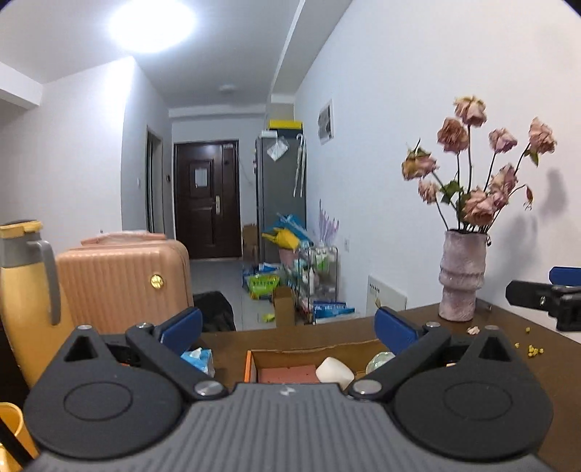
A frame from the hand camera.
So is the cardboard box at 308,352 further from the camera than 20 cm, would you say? Yes.
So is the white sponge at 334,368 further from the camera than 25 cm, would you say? Yes.
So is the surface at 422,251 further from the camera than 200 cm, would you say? No.
